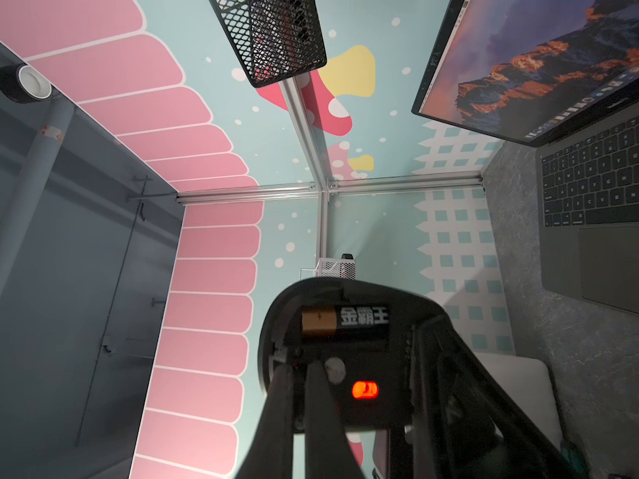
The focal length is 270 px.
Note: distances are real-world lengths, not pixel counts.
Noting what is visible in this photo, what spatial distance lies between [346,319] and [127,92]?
0.681m

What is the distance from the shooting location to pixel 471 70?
34.3 cm

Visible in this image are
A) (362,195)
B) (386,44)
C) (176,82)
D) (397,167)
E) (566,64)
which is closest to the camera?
(566,64)

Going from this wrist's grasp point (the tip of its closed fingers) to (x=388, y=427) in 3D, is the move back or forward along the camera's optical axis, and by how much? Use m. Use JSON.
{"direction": "forward", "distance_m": 0.023}

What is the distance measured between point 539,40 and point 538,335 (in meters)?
0.435

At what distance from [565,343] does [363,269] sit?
41.9 centimetres

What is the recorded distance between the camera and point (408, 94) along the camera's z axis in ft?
1.765

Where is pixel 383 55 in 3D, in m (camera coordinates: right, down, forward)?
(0.108, -0.297, 0.465)

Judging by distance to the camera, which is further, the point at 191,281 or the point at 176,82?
the point at 191,281

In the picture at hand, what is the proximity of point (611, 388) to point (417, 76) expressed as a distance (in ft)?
1.643

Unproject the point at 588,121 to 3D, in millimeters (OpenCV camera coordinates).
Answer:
(343, -142, 368)

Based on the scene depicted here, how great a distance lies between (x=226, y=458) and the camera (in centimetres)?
68.6

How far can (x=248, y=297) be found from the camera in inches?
31.62

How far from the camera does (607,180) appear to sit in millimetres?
347

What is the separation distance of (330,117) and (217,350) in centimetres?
66.9

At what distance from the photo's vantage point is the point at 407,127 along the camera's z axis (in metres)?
0.620

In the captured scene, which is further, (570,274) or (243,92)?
(243,92)

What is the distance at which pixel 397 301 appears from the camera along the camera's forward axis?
0.126 m

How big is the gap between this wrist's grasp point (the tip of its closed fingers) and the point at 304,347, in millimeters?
20

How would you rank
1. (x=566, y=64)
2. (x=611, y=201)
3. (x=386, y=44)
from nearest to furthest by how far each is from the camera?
(x=566, y=64) < (x=611, y=201) < (x=386, y=44)

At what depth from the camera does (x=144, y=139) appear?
669 millimetres

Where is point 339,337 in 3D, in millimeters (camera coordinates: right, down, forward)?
(8, 40, 119)

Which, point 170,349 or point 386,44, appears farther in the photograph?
point 170,349

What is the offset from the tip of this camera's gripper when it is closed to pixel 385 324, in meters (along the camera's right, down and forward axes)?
(0.036, -0.012, 0.028)

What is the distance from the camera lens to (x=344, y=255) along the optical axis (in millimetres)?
653

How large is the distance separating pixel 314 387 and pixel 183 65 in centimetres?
59.3

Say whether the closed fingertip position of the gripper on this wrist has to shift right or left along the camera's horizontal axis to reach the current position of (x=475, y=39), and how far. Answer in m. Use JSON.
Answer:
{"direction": "right", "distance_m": 0.174}
